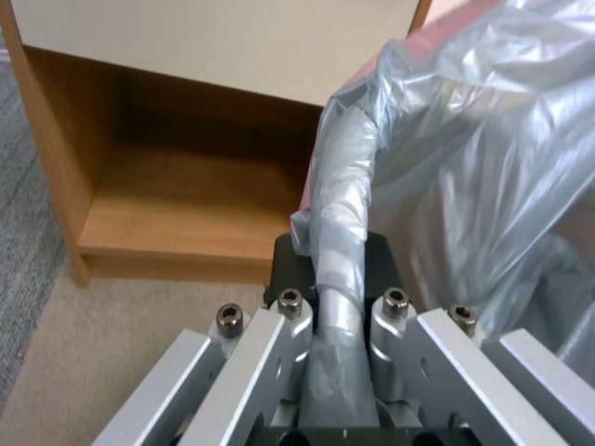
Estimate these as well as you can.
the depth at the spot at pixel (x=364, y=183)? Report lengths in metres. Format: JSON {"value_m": 0.114}
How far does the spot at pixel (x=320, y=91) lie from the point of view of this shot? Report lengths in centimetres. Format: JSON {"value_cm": 33.9}
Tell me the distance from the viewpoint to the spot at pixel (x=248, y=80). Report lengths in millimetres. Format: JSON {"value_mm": 323}
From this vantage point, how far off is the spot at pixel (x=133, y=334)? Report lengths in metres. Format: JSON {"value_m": 0.428}
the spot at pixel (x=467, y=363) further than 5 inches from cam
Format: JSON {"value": false}
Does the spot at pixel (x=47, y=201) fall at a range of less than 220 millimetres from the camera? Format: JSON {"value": false}
